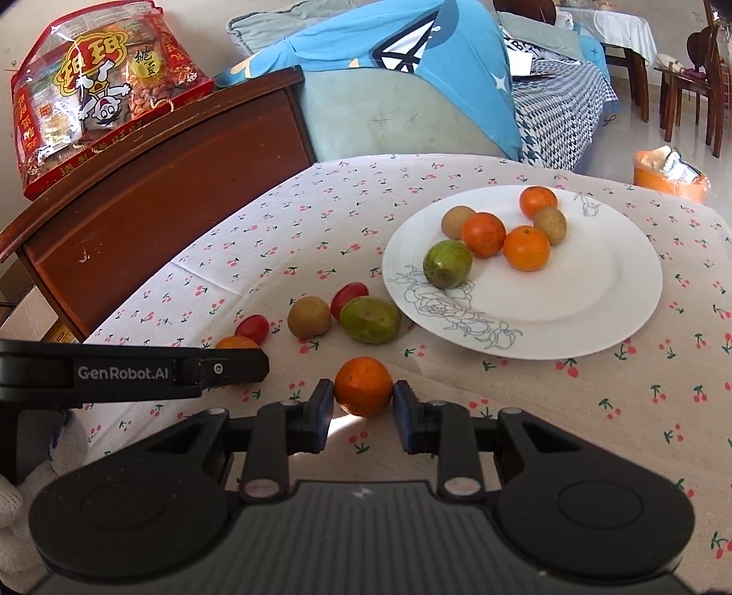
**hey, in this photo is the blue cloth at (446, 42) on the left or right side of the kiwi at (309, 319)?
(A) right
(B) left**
(A) right

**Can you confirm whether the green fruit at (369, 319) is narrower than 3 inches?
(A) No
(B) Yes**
(B) Yes

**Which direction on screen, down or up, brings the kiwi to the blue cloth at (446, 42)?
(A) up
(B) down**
(A) up

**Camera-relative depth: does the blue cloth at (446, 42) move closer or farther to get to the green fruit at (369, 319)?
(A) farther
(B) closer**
(B) closer

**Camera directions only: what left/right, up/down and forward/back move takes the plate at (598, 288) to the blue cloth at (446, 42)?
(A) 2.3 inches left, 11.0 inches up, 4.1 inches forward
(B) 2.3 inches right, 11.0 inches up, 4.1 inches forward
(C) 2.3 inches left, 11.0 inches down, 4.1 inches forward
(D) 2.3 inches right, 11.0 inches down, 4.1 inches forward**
(A) 2.3 inches left, 11.0 inches up, 4.1 inches forward

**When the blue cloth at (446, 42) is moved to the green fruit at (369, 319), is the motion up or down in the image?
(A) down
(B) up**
(A) down

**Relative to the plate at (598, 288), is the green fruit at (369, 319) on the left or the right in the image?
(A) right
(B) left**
(B) left

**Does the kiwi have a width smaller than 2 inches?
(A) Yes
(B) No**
(A) Yes

